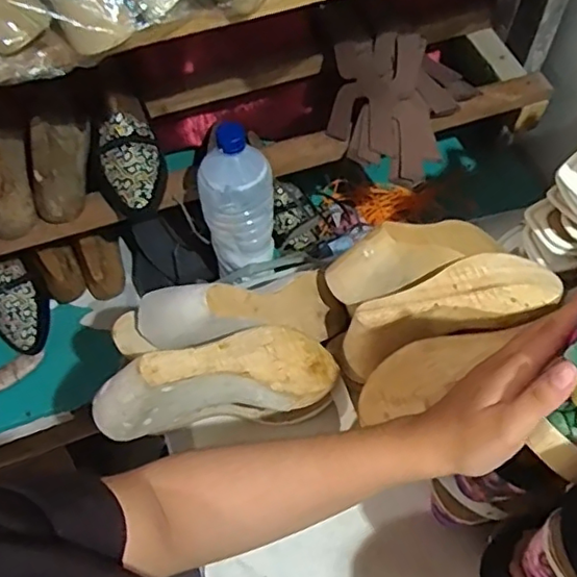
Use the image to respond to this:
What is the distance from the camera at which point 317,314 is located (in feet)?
2.133

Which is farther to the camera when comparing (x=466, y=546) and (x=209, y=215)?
(x=209, y=215)

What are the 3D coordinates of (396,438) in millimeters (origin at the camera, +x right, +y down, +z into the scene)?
(70, 98, 396)

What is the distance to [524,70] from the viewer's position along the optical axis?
35.56 inches

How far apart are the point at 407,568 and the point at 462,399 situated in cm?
26.4

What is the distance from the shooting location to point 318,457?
1.318 ft

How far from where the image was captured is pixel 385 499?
0.612 m

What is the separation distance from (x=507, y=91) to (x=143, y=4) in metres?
0.546

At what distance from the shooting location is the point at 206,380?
1.737 feet

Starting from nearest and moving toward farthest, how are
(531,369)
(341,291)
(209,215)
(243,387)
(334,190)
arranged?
(531,369)
(243,387)
(341,291)
(209,215)
(334,190)

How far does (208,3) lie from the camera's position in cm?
53.0

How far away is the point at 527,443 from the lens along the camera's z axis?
36.4cm

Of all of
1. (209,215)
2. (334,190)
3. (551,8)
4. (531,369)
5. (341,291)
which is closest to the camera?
(531,369)

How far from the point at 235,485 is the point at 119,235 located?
1.983 ft

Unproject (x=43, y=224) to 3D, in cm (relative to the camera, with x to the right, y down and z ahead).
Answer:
(-28.9, -7.5, 71.9)

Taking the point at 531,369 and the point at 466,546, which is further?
the point at 466,546

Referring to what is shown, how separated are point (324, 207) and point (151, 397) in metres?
0.543

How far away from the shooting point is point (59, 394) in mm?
813

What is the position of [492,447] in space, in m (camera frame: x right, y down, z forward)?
(0.122, 0.095, 0.366)

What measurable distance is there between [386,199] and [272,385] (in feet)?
1.706

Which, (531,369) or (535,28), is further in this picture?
(535,28)

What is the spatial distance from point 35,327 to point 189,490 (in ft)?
1.673

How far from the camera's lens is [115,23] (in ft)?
1.611
